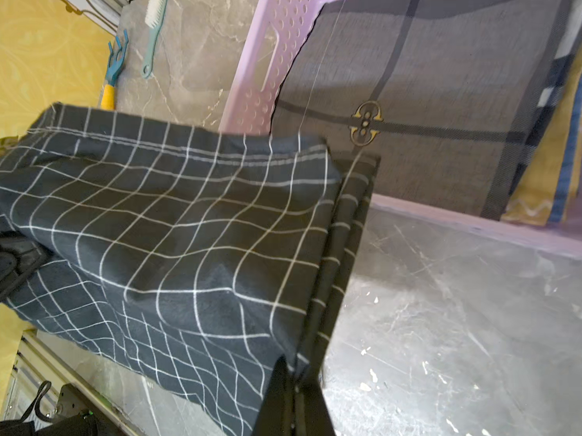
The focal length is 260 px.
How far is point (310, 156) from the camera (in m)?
0.133
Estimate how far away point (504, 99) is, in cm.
20.6
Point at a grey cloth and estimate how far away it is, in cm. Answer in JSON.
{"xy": [417, 78], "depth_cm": 24.2}
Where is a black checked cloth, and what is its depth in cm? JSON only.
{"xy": [200, 232], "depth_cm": 12.6}
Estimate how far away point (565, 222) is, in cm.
21.0
